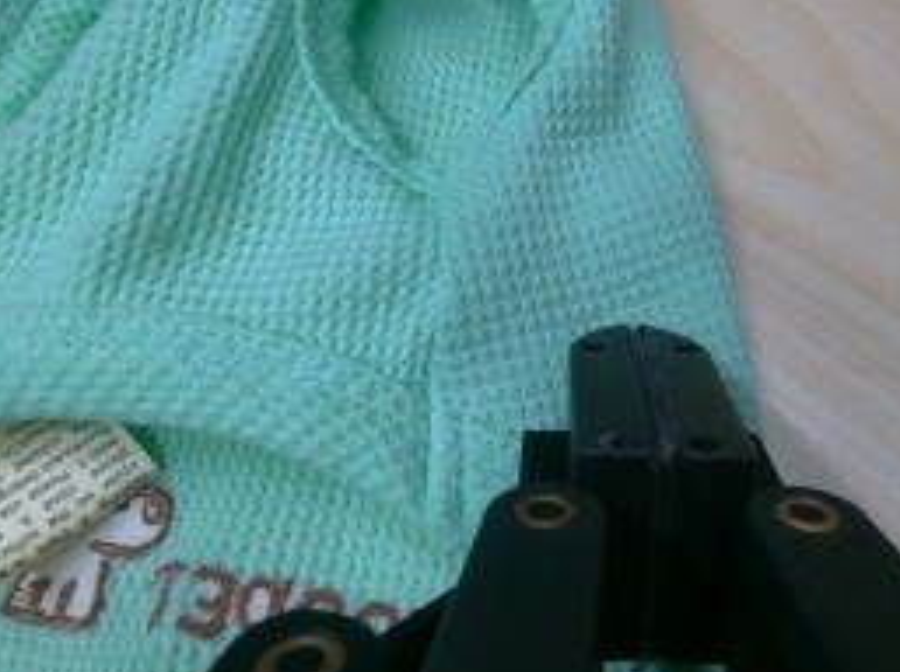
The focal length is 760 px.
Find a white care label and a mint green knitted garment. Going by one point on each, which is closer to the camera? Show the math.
White care label: pixel (8, 488), depth ≈ 9.2 cm
Mint green knitted garment: pixel (292, 176), depth ≈ 11.5 cm
Compare the depths: 9.2 < 11.5
Closer to the camera: white care label
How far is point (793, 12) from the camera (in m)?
0.15
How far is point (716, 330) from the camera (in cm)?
10.7
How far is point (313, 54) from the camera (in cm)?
12.4
